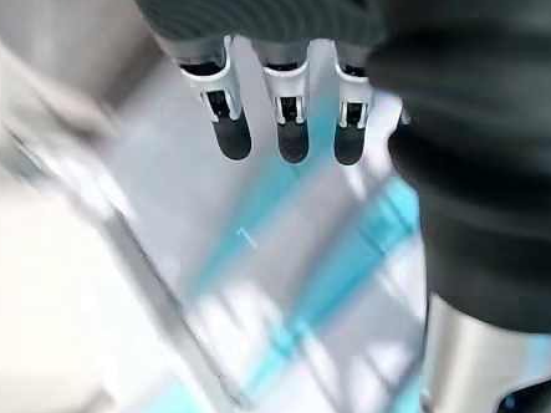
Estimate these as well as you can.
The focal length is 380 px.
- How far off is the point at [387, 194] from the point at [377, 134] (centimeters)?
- 5.3 cm
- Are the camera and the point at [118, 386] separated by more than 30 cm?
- yes
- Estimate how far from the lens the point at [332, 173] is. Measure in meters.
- 0.322 m
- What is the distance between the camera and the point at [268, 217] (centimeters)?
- 34.5 cm
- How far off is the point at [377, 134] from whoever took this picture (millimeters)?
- 310 mm
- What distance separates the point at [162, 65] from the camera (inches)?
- 21.2 in
